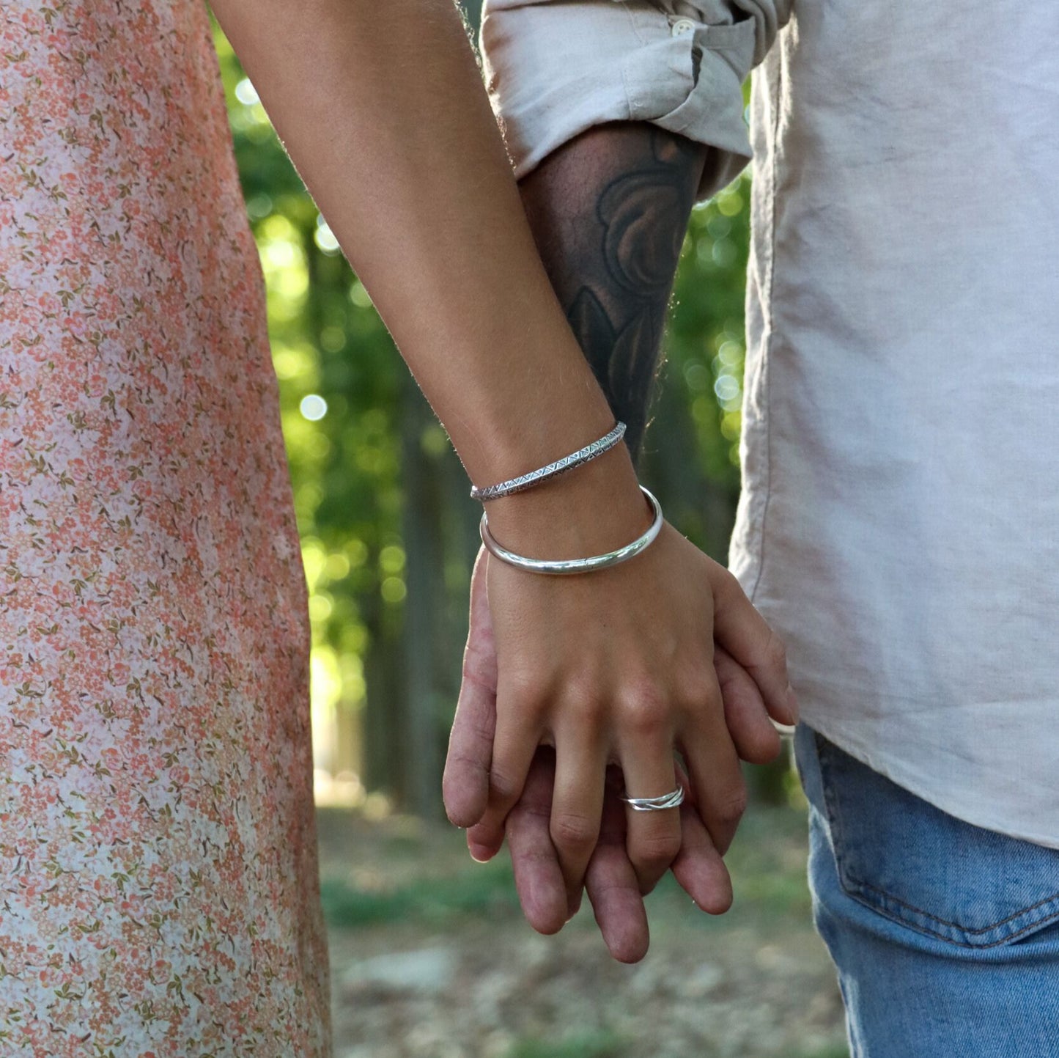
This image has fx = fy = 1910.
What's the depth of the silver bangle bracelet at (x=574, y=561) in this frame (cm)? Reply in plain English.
From the look of it, the silver bangle bracelet at (x=574, y=561) is 70.3 centimeters from the camera.
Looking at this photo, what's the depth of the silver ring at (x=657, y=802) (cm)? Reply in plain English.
The silver ring at (x=657, y=802) sits 72.7 centimeters from the camera.
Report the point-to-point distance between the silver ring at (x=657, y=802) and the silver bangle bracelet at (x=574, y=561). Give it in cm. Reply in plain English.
The vector from the silver ring at (x=657, y=802) to the silver bangle bracelet at (x=574, y=561) has a length of 10.0 centimeters.
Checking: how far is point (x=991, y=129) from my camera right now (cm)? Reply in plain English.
Measured from the camera, point (x=991, y=129) is 76.5 centimeters away.
